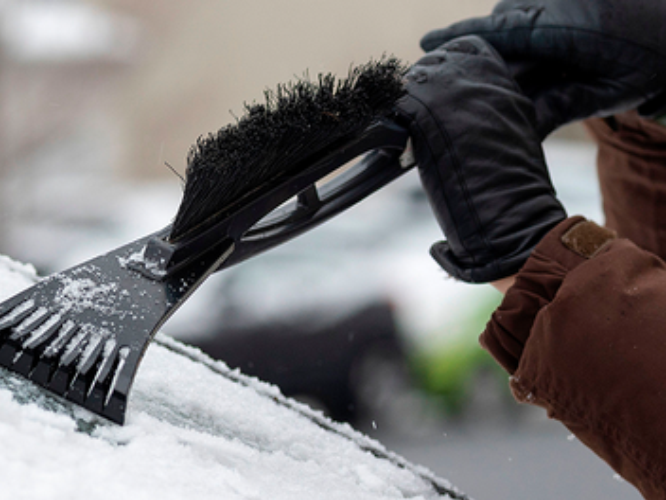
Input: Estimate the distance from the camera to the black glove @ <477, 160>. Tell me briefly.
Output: The black glove @ <477, 160> sits about 78.4 cm away.
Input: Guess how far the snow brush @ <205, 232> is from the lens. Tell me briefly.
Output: Depth: 70.4 cm.
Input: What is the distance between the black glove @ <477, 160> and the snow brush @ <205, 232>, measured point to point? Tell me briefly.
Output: Around 19.8 cm, point to point.
